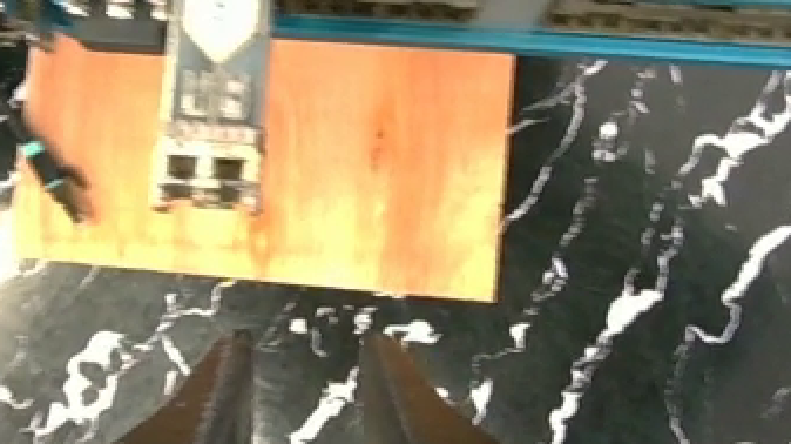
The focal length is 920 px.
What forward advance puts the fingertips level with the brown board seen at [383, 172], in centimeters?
Still 21 cm.
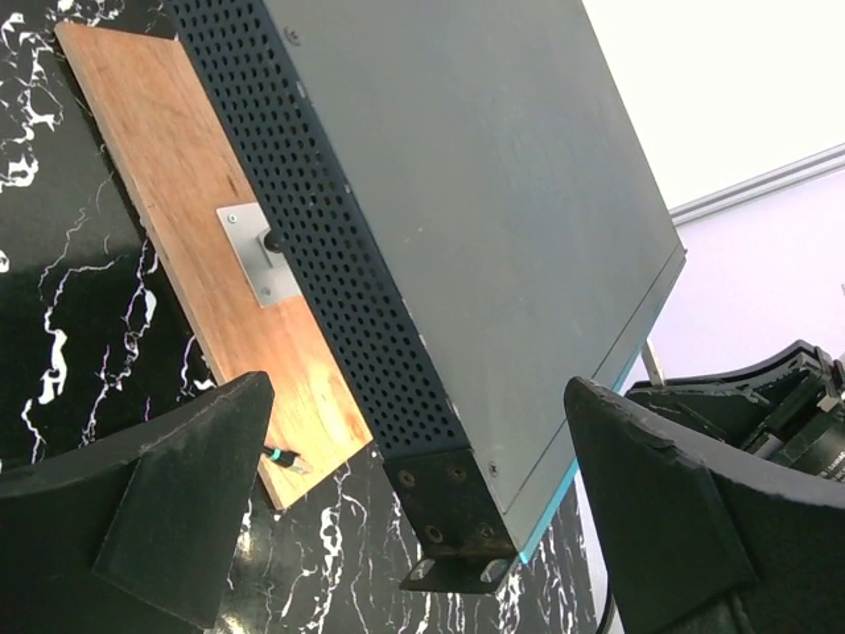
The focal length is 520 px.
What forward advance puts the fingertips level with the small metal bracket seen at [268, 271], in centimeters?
Still 28 cm.
